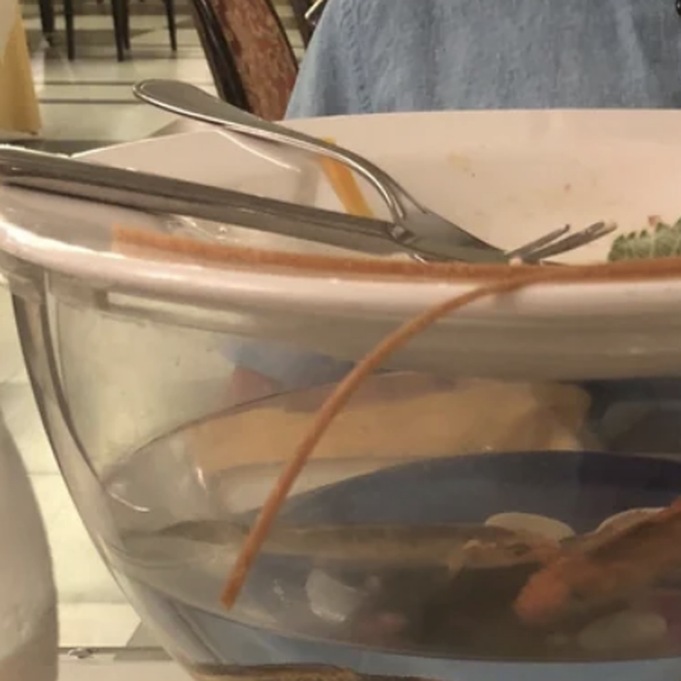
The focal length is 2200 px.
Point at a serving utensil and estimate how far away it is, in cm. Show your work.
Position in the image: (362, 167)
Endpoints: (135, 85), (562, 253)
Size in the image = √((562 − 135)² + (253 − 85)²) = 459 px
True size ≈ 11.7 cm
Distance from the camera = focal length × true size ÷ size in the image = 2200 × 11.7 ÷ 459 = 56.1 cm
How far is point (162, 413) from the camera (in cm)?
46.5
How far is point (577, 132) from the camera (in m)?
0.597
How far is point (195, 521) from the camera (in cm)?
47.6
